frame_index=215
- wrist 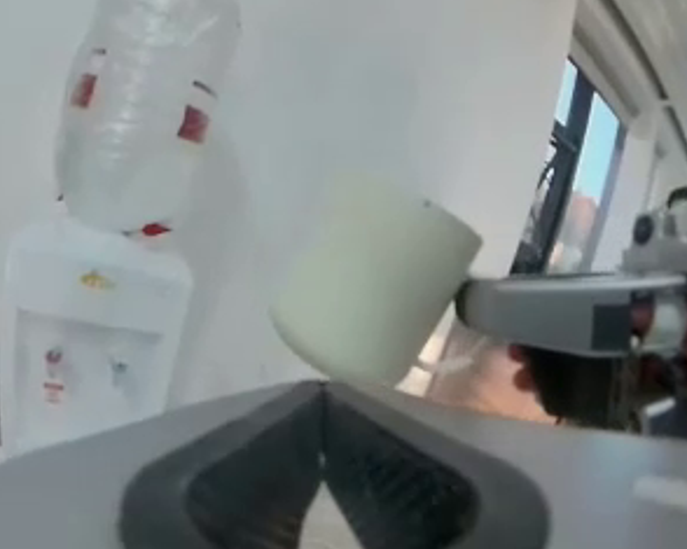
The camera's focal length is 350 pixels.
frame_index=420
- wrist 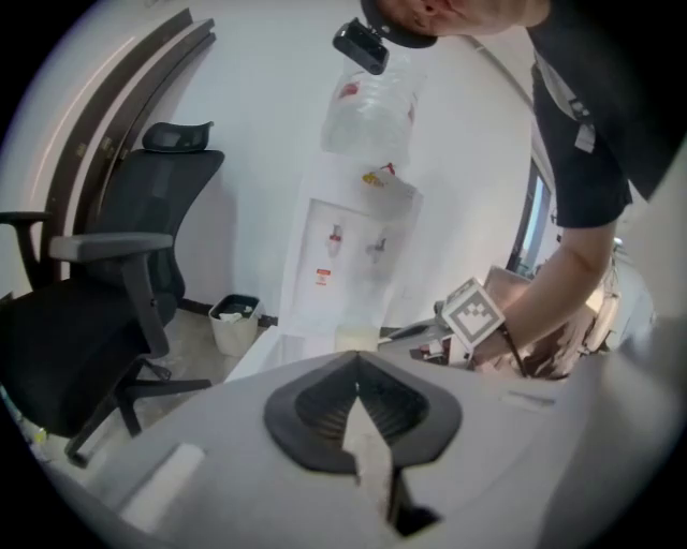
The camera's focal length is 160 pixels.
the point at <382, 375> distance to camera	7.8cm
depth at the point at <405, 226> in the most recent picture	36.7cm
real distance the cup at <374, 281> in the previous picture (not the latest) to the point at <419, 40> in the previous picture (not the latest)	118.1cm
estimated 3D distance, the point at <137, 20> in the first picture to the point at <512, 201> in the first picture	154.6cm
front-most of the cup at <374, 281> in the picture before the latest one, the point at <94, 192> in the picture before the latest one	the cup at <374, 281> in the picture before the latest one
